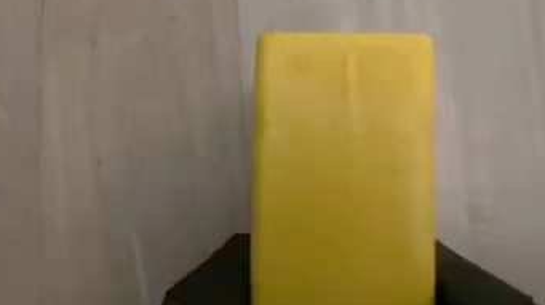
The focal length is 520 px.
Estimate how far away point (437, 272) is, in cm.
8.6
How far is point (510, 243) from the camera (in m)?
0.101
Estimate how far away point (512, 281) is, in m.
0.100
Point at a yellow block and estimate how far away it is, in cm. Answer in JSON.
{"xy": [344, 209], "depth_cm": 7.8}
